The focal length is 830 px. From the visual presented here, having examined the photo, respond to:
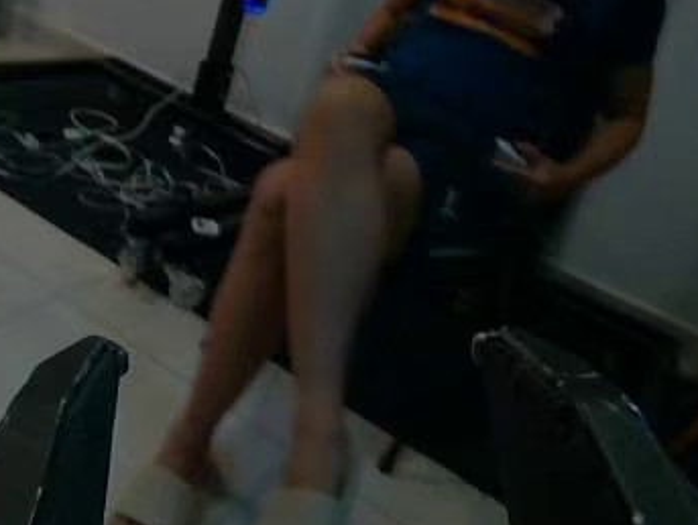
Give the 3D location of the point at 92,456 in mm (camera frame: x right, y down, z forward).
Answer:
(-29, 22, 91)

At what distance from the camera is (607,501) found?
3.23 inches

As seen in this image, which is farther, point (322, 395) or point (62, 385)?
point (322, 395)

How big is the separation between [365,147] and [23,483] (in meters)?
0.942

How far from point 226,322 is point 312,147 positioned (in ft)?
0.847

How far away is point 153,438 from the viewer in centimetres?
123.0

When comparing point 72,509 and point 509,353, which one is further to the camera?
point 509,353

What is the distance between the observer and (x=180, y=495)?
108.2 centimetres

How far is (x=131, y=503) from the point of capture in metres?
1.053

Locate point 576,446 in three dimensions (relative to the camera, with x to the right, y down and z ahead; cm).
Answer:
(2.3, 1.9, 8.9)

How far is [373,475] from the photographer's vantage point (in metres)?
1.349

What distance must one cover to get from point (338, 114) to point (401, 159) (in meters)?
0.139

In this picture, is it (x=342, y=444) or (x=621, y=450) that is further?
(x=342, y=444)

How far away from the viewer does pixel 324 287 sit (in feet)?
3.315

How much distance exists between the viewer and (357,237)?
100.7 cm

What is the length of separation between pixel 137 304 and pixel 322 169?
656 mm

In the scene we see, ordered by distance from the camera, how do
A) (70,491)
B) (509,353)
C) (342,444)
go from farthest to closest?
(342,444) > (509,353) > (70,491)

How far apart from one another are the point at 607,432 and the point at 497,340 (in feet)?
0.090

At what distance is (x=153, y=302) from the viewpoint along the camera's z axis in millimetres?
1539

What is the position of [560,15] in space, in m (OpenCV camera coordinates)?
(0.311, -0.369, 1.273)

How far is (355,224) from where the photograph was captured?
1004mm

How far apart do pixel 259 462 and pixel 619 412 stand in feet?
4.038

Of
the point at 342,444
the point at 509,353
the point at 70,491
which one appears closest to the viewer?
the point at 70,491
